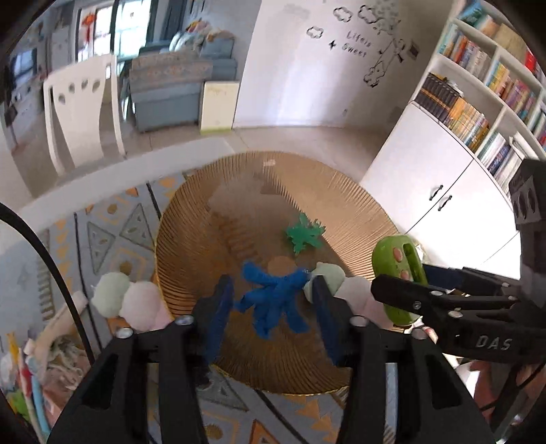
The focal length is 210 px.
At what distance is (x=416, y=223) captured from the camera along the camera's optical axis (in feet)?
3.559

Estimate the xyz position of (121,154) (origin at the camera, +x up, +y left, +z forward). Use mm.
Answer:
(317, 649, 706)

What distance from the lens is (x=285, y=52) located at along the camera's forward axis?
132.2cm

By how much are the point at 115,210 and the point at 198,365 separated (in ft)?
0.851

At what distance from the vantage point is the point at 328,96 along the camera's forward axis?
6.318 feet

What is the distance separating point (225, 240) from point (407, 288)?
0.187 m

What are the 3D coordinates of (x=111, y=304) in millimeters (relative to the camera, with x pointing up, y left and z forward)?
(-72, 150, 145)

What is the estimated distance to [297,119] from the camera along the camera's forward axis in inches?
80.70

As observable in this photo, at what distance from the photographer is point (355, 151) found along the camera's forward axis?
2.116 m

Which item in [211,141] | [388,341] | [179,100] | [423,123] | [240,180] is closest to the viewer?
[388,341]

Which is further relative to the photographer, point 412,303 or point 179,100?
point 179,100

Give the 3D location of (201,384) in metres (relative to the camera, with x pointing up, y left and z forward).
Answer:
(-0.146, 0.065, 0.148)

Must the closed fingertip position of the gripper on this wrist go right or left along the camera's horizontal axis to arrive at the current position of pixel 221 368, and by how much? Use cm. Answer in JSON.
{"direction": "left", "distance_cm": 3.1}

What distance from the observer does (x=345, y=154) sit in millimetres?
1990

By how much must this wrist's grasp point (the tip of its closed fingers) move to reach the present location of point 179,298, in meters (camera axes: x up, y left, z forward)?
(-0.019, 0.069, 0.012)

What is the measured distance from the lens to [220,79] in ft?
4.503

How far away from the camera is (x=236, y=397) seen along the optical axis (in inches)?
5.82

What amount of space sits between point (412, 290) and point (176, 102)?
1874 mm

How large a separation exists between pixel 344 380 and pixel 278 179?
0.774 feet

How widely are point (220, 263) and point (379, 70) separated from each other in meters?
2.894

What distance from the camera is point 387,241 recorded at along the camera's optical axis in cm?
13.2

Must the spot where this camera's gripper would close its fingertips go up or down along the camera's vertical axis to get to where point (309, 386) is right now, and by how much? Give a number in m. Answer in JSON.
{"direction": "down", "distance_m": 0.082}

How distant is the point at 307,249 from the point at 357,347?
0.677 feet

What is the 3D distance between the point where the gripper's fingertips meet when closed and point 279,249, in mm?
126

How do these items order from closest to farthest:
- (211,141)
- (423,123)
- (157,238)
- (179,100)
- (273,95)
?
1. (157,238)
2. (211,141)
3. (423,123)
4. (179,100)
5. (273,95)

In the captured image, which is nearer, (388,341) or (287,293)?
(388,341)

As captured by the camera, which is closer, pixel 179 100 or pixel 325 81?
pixel 179 100
